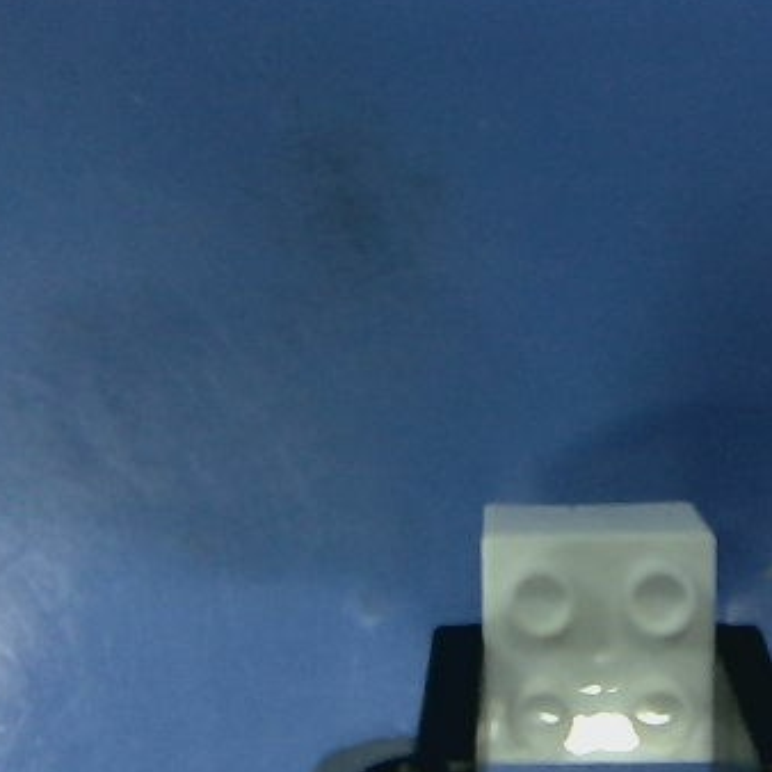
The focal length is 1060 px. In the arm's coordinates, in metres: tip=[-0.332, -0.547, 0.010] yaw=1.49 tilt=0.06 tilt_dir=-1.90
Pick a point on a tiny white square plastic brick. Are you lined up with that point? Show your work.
Tiny white square plastic brick: at (597, 592)
Going straight down, the gripper lands at: (606, 680)
Gap right in the picture: about -0.001 m
Gap up in the picture: about 0.018 m
Picture right, in the arm's axes = (cos(yaw), sin(yaw)) = (cos(1.49), sin(1.49)) = (0.081, 0.997)
Picture up, in the arm's axes = (-sin(yaw), cos(yaw)) = (-0.997, 0.081)
Move = gap right * picture right + gap up * picture up = -0.001 * (0.081, 0.997) + 0.018 * (-0.997, 0.081) = (-0.018, 0.000) m
New position = tip + move = (-0.332, -0.547) + (-0.018, 0.000) = (-0.350, -0.547) m
Distance to move = sqrt((-0.018)^2 + 0.000^2) = 0.018 m
Lined up (within 0.02 m)? 0.018 < 0.02, so yes
